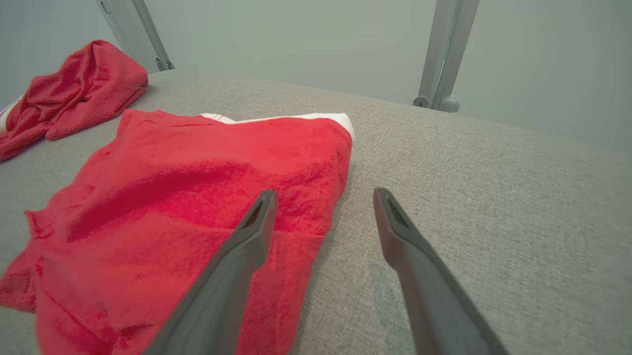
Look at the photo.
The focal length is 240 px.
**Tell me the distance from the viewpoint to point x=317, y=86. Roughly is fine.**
700 millimetres

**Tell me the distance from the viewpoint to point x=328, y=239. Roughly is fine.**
153 millimetres

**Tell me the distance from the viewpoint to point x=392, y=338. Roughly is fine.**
113 millimetres

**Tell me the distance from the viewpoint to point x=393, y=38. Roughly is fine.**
529 millimetres

